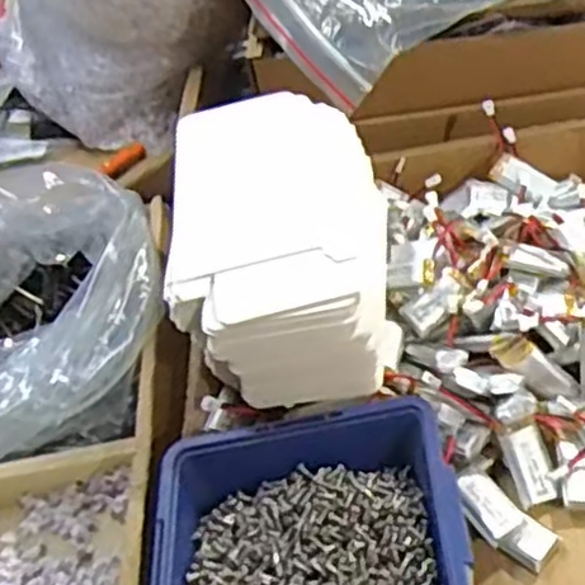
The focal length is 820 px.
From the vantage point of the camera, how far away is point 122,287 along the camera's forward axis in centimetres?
46.7

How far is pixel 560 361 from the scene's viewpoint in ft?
1.365

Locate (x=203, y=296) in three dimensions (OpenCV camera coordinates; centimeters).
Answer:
(-3.8, 0.1, 38.2)

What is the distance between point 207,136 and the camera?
1.551 ft

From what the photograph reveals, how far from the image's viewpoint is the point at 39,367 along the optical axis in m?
0.441

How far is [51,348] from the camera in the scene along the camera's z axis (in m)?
0.445

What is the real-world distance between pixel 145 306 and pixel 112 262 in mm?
29

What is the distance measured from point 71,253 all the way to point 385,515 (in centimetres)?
30.3

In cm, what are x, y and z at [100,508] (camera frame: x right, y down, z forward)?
(-9.3, 10.7, 44.4)

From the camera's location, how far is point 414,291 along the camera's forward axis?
0.465 metres

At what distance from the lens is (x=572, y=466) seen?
388 mm

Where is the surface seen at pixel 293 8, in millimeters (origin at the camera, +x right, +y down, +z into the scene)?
(2, -178, 511)

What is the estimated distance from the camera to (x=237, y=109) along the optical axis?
0.476m

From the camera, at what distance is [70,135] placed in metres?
0.764

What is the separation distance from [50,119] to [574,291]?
0.502 metres
